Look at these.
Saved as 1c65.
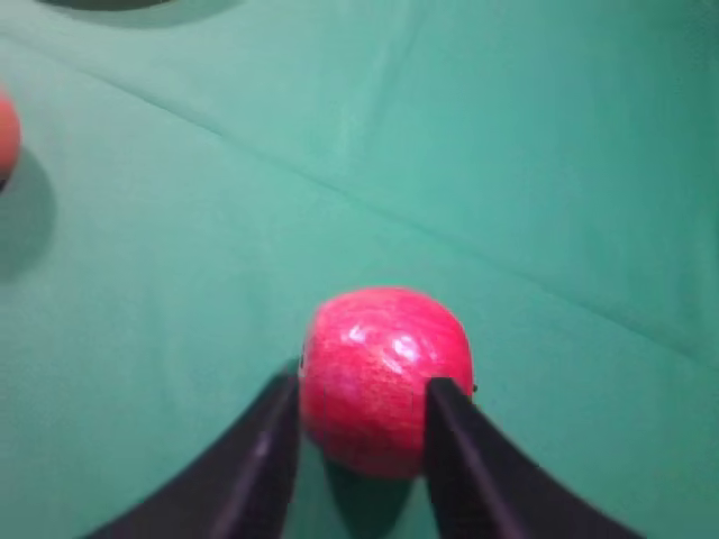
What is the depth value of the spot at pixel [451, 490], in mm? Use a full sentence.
The scene depth at the spot at pixel [451, 490] is 97 millimeters.
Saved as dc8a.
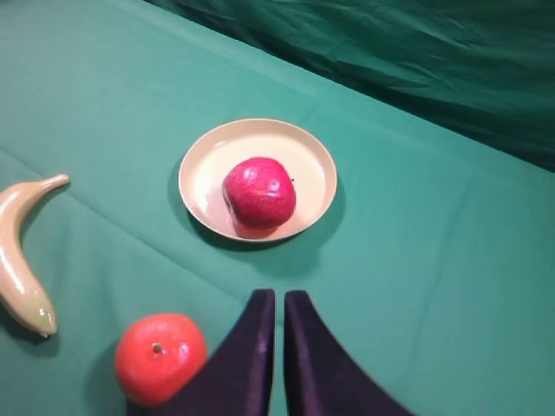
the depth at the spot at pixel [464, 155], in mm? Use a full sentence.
Along the camera's viewing axis, the spot at pixel [464, 155] is 530 millimeters out.
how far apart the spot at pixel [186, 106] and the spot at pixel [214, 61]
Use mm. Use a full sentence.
The distance from the spot at pixel [186, 106] to the spot at pixel [214, 61] is 92 millimeters.
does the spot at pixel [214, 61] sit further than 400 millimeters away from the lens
yes
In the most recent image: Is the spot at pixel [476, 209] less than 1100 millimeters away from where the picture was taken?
yes
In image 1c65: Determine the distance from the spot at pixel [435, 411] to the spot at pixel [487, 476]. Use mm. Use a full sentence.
A straight line from the spot at pixel [435, 411] to the spot at pixel [487, 476] would be 27 millimeters long.
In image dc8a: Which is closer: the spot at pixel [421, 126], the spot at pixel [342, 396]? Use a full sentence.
The spot at pixel [421, 126] and the spot at pixel [342, 396] differ in depth, and the closer of them is the spot at pixel [342, 396].
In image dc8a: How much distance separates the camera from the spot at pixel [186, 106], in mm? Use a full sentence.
The estimated depth of the spot at pixel [186, 106] from the camera is 541 millimeters.
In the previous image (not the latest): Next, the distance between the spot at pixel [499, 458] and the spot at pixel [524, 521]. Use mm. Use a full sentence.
Measured in 3D, the distance from the spot at pixel [499, 458] to the spot at pixel [524, 521] is 17 millimeters.
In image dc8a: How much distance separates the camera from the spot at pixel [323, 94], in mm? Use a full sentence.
In camera coordinates, the spot at pixel [323, 94] has a depth of 570 millimeters.
